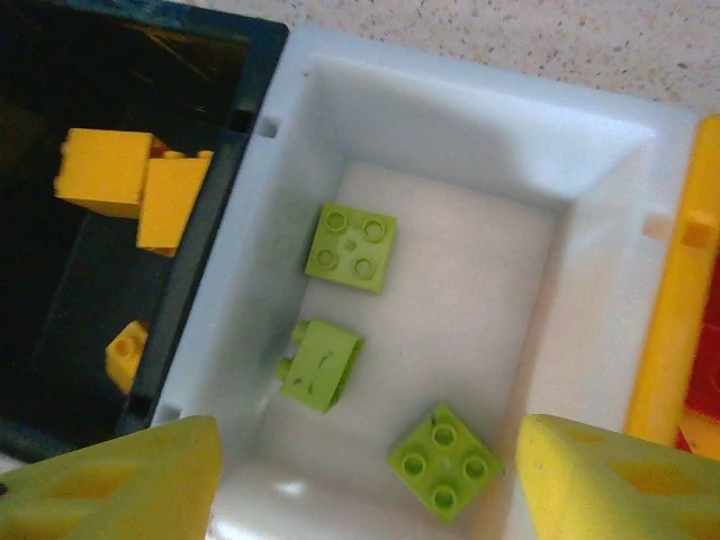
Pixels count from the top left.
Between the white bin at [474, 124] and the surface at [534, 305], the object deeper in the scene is the surface at [534, 305].
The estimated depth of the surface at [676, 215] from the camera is 11 cm.
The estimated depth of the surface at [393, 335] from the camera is 19 cm.
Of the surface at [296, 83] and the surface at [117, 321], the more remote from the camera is the surface at [117, 321].
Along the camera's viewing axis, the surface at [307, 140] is 15 cm out.
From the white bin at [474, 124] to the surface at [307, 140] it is 5 cm.
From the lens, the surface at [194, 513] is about 8 cm away.
